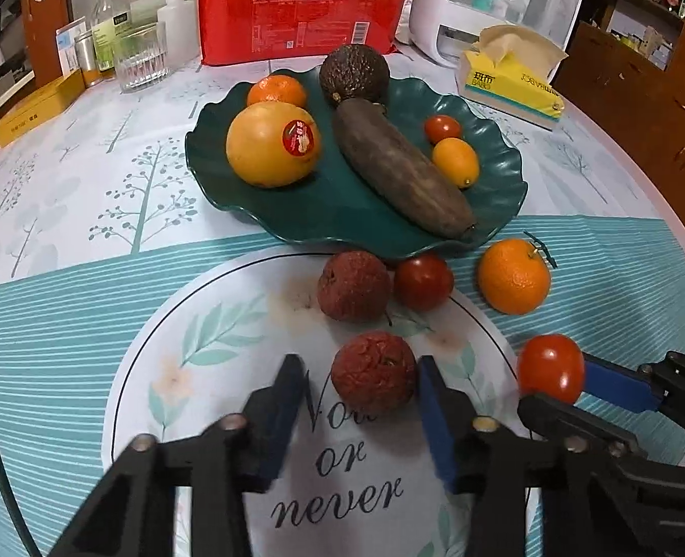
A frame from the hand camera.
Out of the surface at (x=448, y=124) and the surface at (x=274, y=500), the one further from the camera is the surface at (x=448, y=124).
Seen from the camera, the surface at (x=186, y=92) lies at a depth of 0.280 m.
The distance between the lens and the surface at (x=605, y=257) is 0.191 m.
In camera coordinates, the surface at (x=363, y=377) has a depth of 0.106 m.
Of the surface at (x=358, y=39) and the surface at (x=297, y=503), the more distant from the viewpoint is the surface at (x=358, y=39).
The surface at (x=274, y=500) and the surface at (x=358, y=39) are 0.505 m apart.
